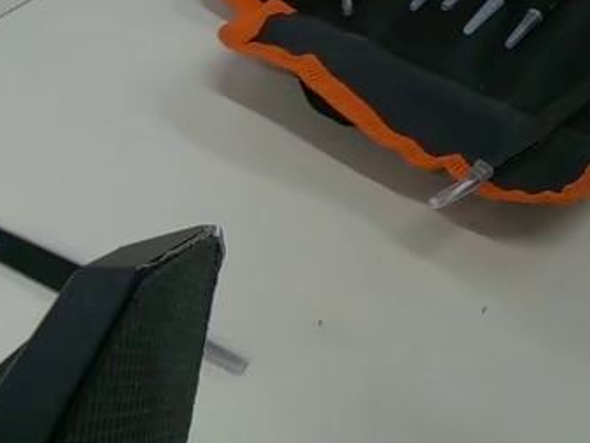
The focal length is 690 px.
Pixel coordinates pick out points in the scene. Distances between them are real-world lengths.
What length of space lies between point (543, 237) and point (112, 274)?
151mm

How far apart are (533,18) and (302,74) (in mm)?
99

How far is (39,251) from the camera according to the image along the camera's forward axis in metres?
0.201

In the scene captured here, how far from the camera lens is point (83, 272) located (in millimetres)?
79

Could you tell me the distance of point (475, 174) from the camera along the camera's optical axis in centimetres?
19.4

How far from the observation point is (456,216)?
0.204m

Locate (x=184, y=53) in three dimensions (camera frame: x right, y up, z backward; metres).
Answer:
(-0.039, 0.061, -0.253)

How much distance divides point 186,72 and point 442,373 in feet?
0.456

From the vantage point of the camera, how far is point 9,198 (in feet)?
0.705

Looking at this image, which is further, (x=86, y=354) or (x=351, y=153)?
(x=351, y=153)

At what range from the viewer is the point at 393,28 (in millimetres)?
259

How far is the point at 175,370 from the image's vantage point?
0.088 metres

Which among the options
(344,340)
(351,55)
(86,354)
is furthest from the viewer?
(351,55)

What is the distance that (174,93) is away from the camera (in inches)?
9.46

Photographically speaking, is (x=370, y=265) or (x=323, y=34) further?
(x=323, y=34)

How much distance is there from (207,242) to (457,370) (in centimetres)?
9.8

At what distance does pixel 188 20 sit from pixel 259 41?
4.2 cm

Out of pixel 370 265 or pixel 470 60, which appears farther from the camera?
pixel 470 60

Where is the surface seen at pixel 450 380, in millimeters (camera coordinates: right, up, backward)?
(39, -40, -171)

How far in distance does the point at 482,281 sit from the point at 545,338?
0.078 feet

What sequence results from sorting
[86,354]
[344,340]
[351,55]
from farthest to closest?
[351,55], [344,340], [86,354]

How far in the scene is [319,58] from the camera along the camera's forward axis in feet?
0.754

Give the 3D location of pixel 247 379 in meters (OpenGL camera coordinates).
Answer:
(-0.011, -0.038, -0.172)
